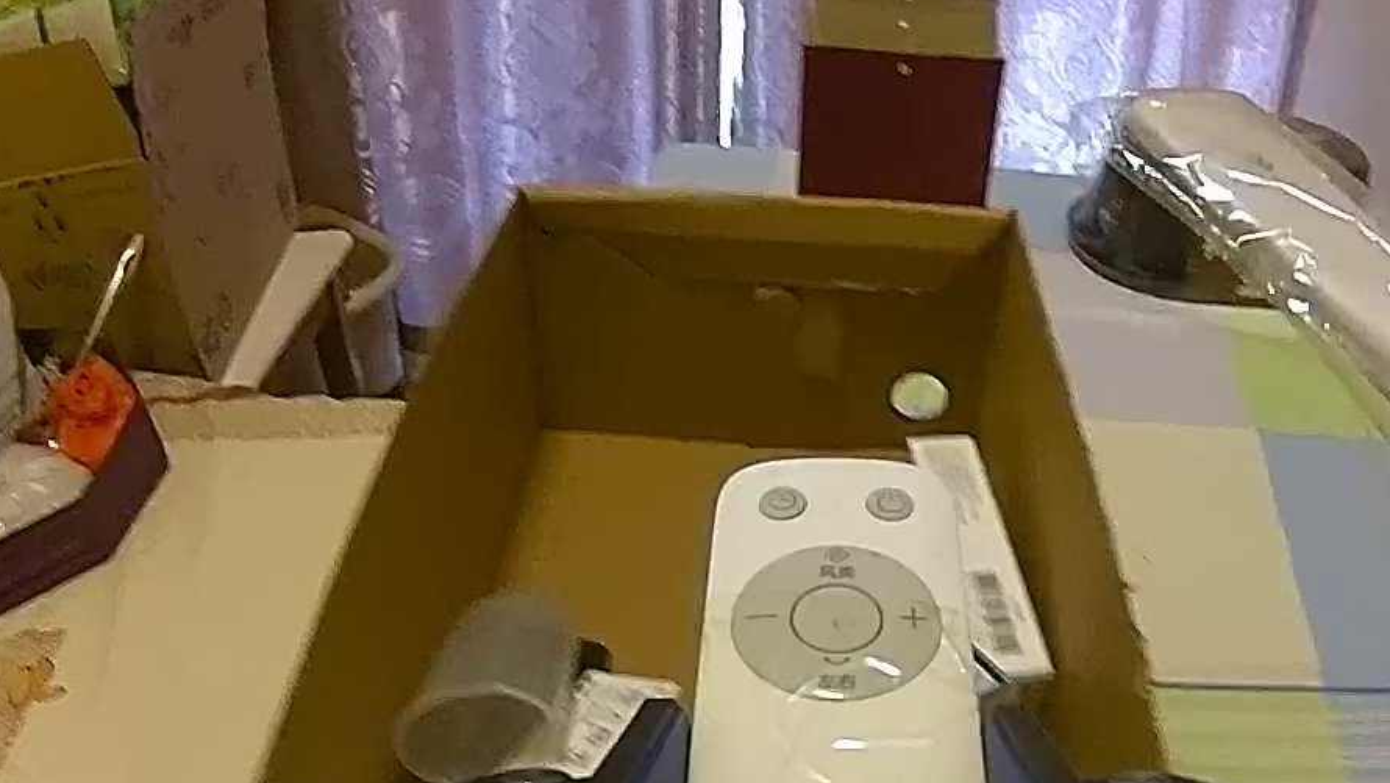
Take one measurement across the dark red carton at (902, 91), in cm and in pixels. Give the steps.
Real span: about 10.7 cm
Edge pixels: (799, 85), (1002, 98)
Span in pixels = sqrt((1002 - 799)^2 + (98 - 85)^2) = 203 px
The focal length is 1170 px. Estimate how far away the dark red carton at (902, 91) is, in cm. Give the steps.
Depth = focal length * real span / span in pixels = 1170 * 10.7 / 203 = 61.7 cm
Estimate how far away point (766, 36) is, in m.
1.59
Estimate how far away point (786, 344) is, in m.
0.51
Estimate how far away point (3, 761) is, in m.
0.66
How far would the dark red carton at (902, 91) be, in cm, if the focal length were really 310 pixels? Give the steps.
Depth = focal length * real span / span in pixels = 310 * 10.7 / 203 = 16.3 cm
